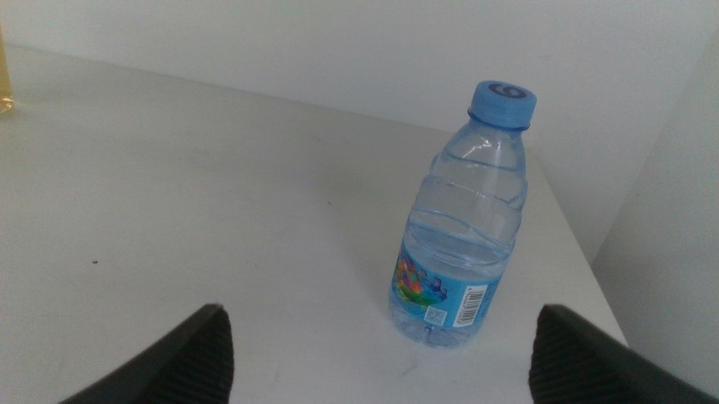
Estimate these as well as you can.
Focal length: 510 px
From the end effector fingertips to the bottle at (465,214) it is 158 millimeters.
